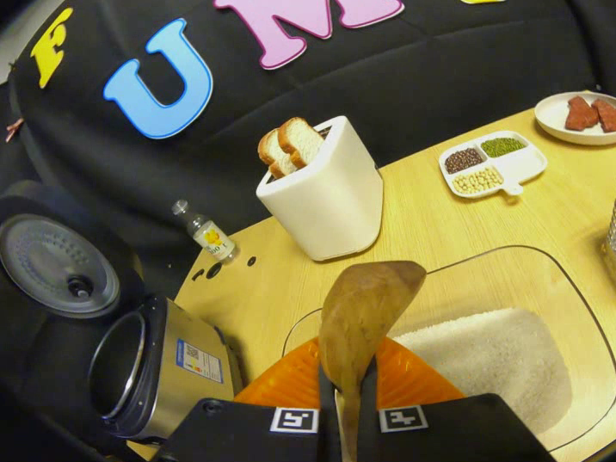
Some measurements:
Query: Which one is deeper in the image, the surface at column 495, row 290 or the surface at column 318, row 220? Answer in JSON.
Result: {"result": "surface at column 318, row 220"}
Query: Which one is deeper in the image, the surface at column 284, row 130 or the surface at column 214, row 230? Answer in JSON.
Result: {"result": "surface at column 214, row 230"}
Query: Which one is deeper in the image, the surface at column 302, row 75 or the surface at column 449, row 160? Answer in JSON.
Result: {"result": "surface at column 302, row 75"}
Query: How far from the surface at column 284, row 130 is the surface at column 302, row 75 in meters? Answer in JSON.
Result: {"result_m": 0.285}
